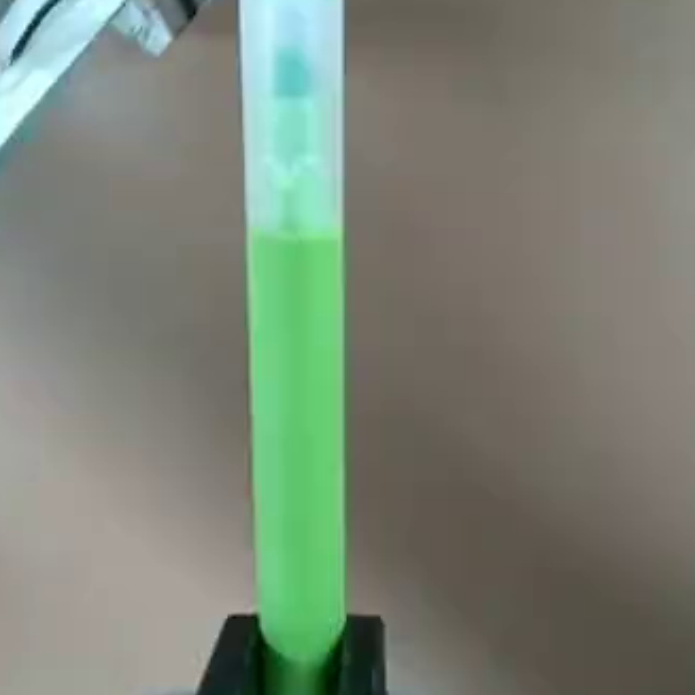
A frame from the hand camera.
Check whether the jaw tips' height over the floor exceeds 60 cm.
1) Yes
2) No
2) No
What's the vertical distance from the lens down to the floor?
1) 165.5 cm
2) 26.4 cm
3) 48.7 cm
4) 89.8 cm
3) 48.7 cm
